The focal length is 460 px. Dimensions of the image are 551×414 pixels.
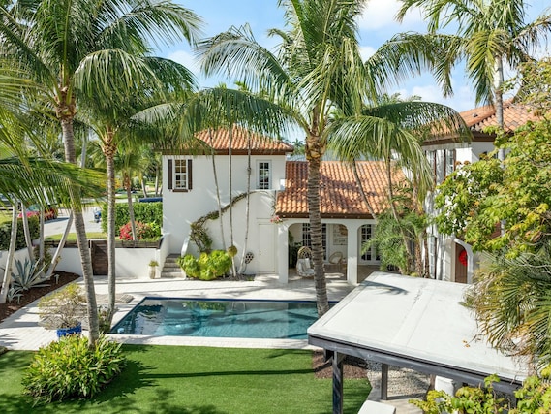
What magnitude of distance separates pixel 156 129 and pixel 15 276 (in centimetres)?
1006

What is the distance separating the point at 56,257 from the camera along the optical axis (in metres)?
21.7

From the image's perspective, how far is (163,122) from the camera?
15.6 m

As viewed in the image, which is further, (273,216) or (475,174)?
(273,216)

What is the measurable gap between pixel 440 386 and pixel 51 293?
17.2 meters

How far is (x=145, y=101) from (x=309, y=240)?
13.9m

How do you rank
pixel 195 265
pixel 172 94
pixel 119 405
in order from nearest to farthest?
pixel 119 405 → pixel 172 94 → pixel 195 265

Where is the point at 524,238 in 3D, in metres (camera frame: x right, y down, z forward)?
(3.70, 0.47, 6.86)

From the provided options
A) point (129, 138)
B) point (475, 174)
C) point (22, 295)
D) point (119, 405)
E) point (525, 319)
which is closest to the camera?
point (525, 319)

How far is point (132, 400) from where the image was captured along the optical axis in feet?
35.6

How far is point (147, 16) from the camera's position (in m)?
12.1

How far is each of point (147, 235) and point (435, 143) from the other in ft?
55.0

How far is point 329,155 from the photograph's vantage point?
13.2 m

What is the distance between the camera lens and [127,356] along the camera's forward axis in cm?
1339

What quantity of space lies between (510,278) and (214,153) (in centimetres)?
1930

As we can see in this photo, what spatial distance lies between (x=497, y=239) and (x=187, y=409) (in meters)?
7.63

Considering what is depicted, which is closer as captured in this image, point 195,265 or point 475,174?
point 475,174

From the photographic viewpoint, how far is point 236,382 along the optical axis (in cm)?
1173

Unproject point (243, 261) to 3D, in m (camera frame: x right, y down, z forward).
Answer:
(-1.70, 2.87, 24.19)

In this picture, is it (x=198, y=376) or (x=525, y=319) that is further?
(x=198, y=376)

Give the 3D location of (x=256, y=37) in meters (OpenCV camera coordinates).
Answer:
(-0.53, -4.63, 12.46)

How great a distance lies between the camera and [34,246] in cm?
2274

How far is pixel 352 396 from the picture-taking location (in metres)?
11.3
